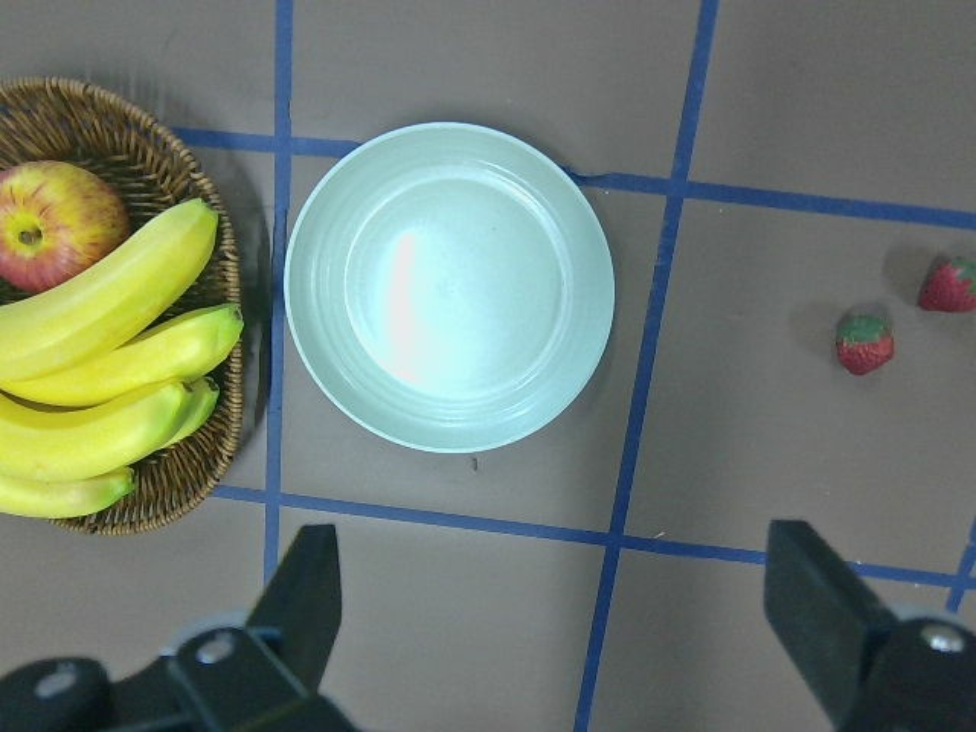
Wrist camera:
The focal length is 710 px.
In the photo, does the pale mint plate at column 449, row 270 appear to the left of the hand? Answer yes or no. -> Yes.
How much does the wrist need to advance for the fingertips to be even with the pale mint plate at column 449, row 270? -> 294 millimeters along the approach axis.
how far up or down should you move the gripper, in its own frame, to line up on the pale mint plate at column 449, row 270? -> The gripper should go 37 millimeters up.
